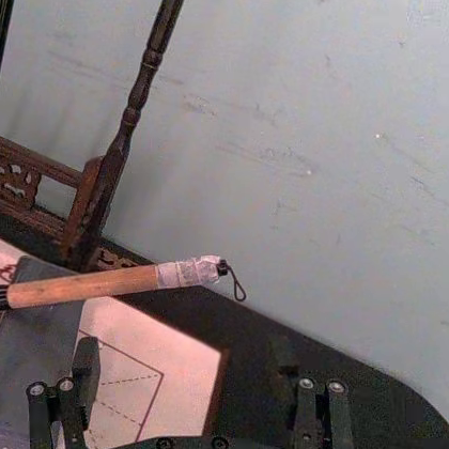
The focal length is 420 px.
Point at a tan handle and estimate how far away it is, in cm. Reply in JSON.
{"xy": [196, 272], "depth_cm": 21.2}
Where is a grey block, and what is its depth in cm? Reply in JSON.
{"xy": [34, 339], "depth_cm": 22.5}
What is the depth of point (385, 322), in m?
0.415
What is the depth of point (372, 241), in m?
0.390
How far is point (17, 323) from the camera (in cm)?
22.9
